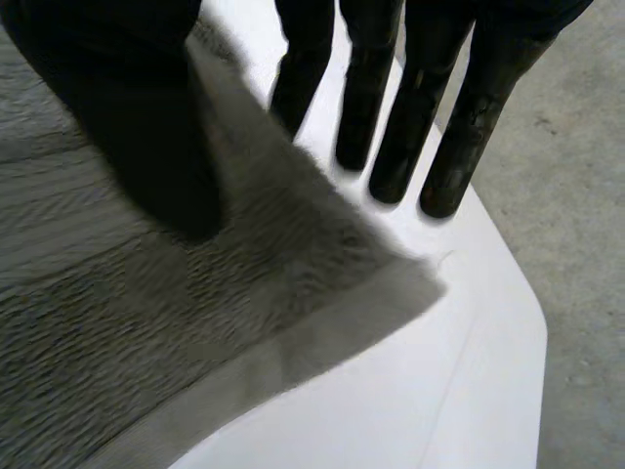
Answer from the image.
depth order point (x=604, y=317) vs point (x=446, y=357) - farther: point (x=604, y=317)
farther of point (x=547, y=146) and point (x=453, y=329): point (x=547, y=146)
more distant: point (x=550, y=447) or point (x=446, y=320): point (x=550, y=447)
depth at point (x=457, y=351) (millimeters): 303
